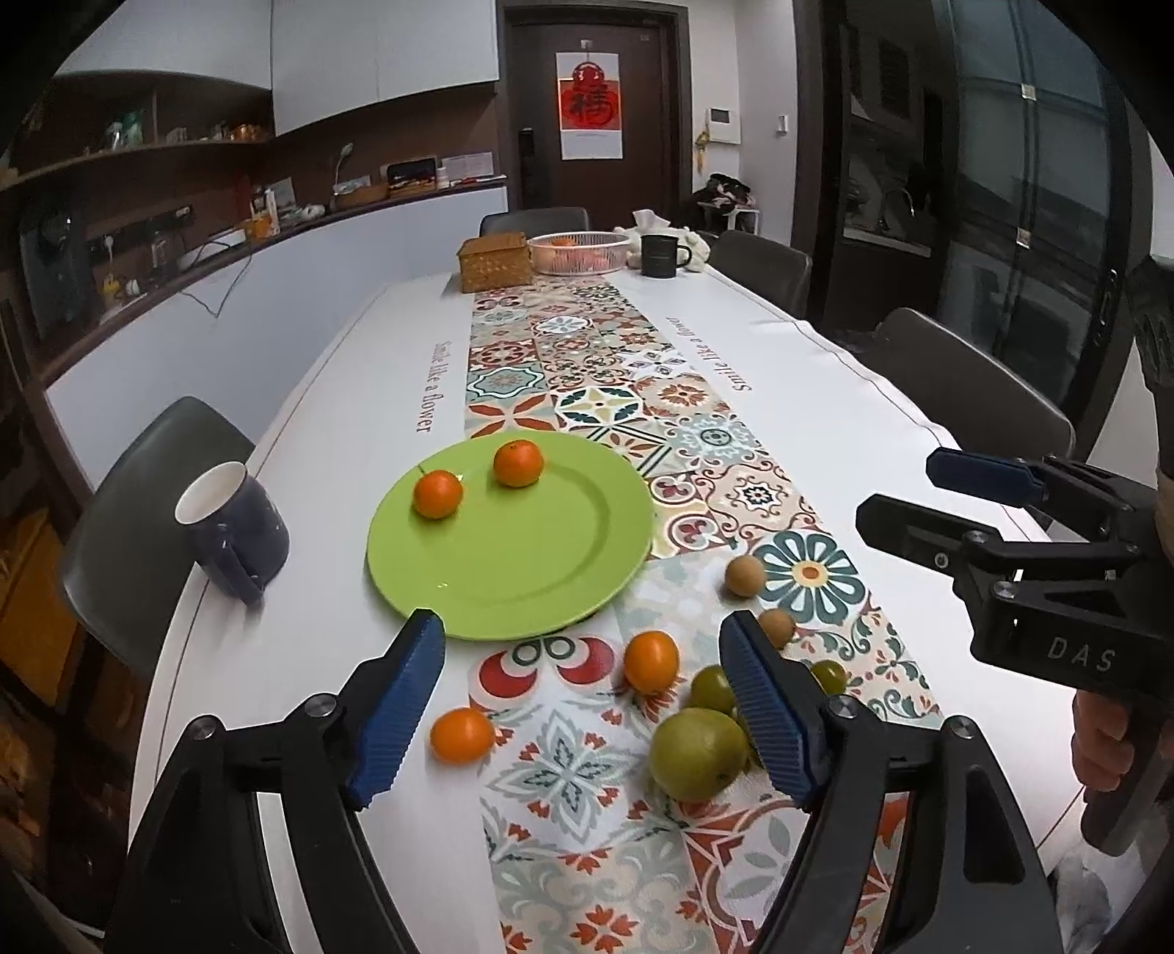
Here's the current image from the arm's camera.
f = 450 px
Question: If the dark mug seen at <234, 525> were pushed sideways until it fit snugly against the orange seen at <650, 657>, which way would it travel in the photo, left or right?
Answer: Right

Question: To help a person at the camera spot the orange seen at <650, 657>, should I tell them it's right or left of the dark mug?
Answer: Right

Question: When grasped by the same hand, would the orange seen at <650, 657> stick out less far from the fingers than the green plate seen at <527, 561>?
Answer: Yes

